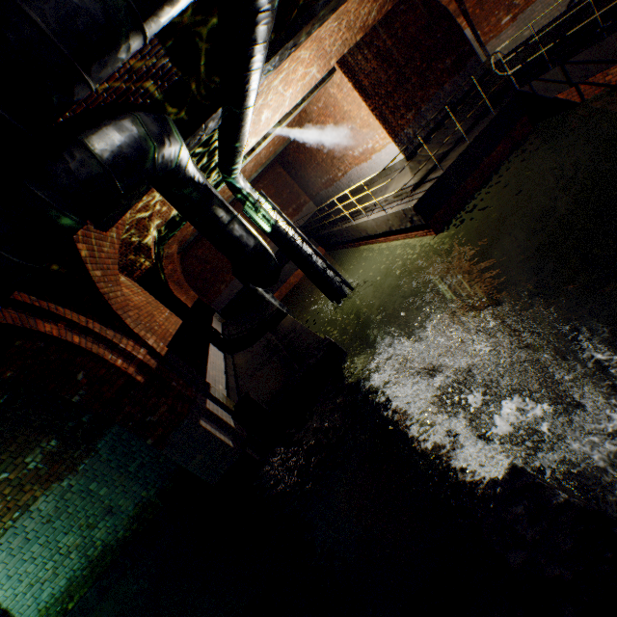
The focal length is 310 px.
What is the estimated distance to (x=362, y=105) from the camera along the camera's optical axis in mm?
10555

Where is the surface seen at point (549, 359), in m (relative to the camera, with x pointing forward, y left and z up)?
(8.27, -6.44, -1.36)

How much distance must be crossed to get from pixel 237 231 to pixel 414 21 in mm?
11518

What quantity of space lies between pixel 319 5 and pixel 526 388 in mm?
9531

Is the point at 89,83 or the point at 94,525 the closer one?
the point at 89,83

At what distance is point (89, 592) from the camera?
517 cm

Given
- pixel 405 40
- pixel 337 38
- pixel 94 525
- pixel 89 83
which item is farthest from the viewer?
pixel 405 40

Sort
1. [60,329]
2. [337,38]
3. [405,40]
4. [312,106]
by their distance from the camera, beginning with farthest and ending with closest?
[312,106] > [405,40] > [337,38] > [60,329]

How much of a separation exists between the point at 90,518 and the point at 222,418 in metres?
2.74

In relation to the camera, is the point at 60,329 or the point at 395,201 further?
the point at 395,201

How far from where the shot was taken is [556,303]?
9.15 meters

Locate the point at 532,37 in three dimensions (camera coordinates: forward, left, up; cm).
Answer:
(996, -724, 876)

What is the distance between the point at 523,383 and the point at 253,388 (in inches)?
282

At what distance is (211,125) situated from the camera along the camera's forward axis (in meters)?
5.10

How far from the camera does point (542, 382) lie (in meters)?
7.99

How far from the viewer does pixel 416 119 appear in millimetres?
11039

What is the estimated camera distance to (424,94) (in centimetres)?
1100

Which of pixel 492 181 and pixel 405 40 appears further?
pixel 405 40

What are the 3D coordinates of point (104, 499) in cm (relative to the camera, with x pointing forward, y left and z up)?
(514, 340, -319)

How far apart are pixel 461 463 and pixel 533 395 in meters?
6.79

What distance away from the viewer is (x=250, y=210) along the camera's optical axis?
965cm

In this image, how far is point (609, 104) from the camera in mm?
8164

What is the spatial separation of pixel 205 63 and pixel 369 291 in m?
15.0
